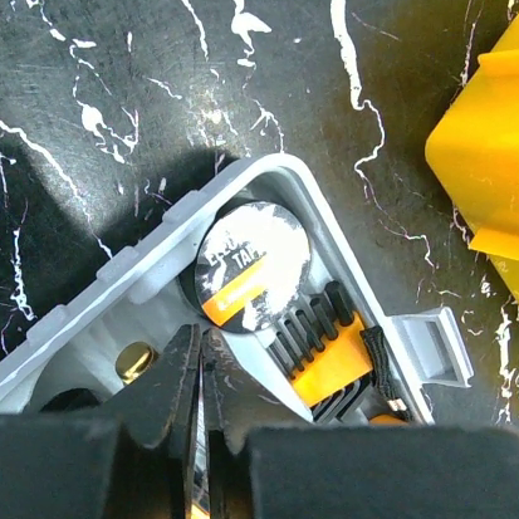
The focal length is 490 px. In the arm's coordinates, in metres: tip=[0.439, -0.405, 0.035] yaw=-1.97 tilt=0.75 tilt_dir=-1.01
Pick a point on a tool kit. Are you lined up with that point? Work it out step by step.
Tool kit: at (249, 258)
Going straight down, the gripper lands at: (199, 338)
Gap right in the image ≈ 0.016 m
Gap up in the image ≈ 0.023 m
Image right, in the arm's axes = (cos(yaw), sin(yaw)) = (cos(-1.97), sin(-1.97)) = (-0.389, -0.921)
Image up, in the arm's axes = (-sin(yaw), cos(yaw)) = (0.921, -0.389)
Move = gap right × image right + gap up × image up = 0.016 × (-0.389, -0.921) + 0.023 × (0.921, -0.389) = (0.015, -0.024) m
Goal = tip + move = (0.439, -0.405) + (0.015, -0.024) = (0.454, -0.429) m
Distance to move = √(0.015² + (-0.024)²) = 0.028 m
Lined up (within 0.02 m)? 0.028 ≥ 0.02, so no
